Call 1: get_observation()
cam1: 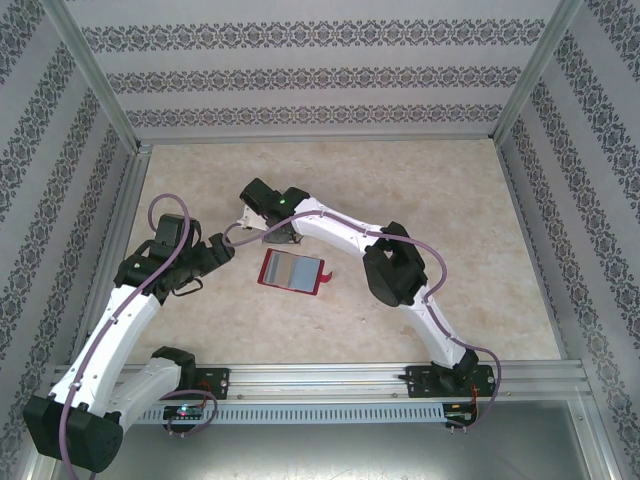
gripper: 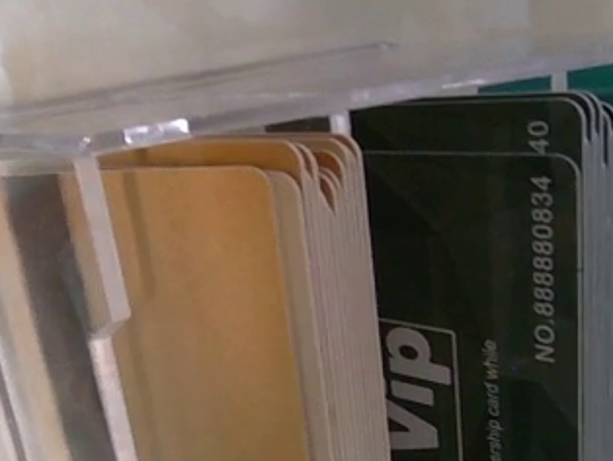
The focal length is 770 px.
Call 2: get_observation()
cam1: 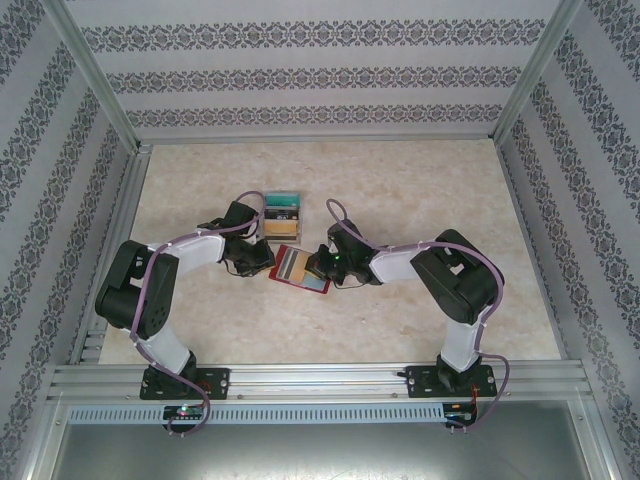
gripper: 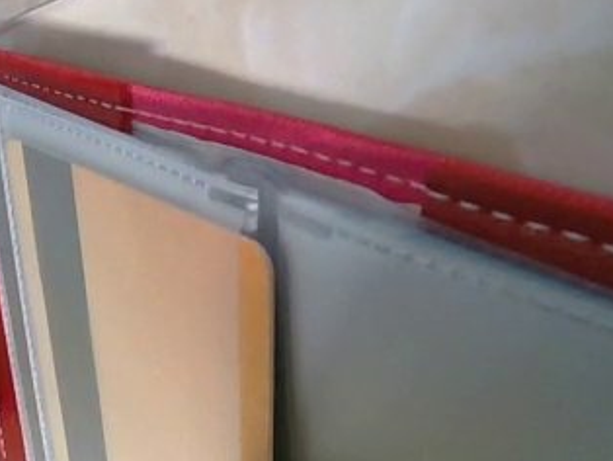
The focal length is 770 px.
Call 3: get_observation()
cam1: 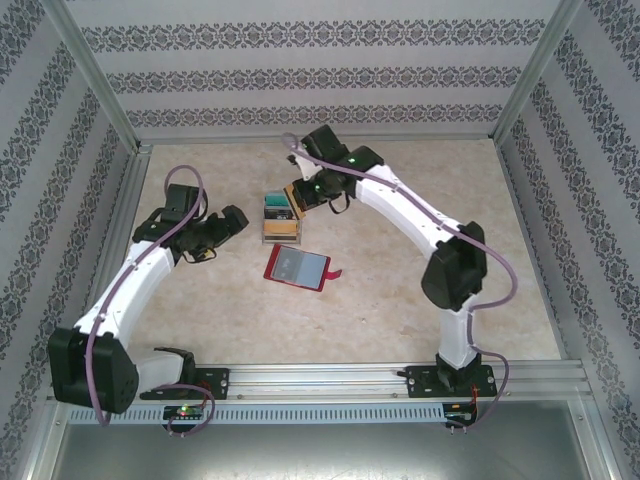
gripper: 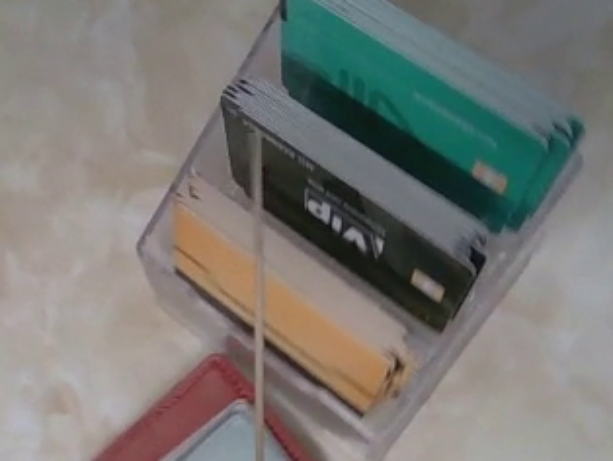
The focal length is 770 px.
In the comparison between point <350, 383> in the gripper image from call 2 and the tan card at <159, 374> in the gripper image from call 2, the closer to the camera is point <350, 383> in the gripper image from call 2.
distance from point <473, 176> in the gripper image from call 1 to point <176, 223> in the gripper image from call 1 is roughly 42 mm
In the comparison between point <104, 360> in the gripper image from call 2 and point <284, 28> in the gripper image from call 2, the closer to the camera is point <284, 28> in the gripper image from call 2.
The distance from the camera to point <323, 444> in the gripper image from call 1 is 105 mm.
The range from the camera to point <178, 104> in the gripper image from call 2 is 85 mm.
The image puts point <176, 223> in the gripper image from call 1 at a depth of 105 mm.
